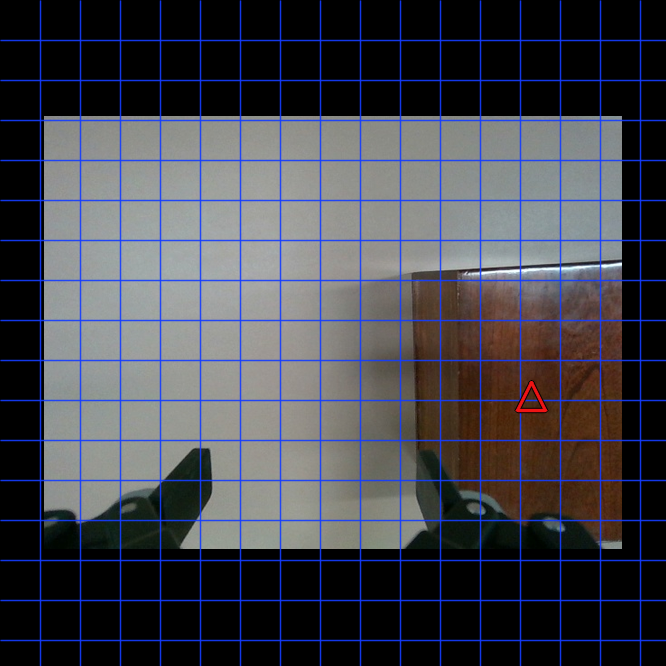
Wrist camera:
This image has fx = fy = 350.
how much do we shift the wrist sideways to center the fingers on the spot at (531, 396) right 23.5 centimeters
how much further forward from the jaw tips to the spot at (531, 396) 23.3 centimeters
